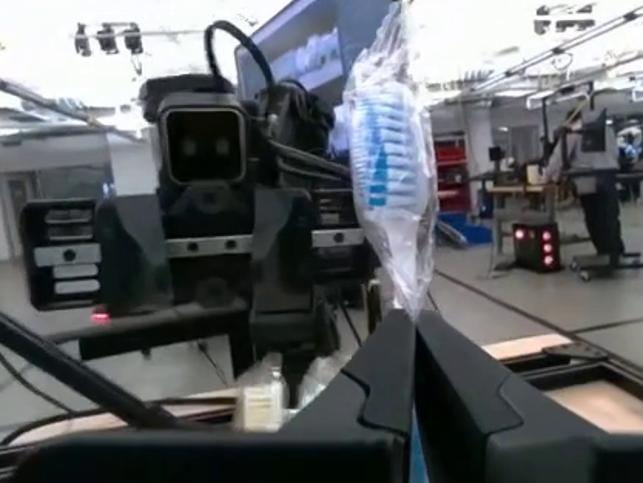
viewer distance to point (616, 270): 434 centimeters
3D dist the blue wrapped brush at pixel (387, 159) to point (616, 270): 501 centimeters
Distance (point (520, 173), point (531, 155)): 23 centimeters
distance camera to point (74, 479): 4 centimeters
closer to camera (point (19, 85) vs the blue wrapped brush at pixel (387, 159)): the blue wrapped brush at pixel (387, 159)
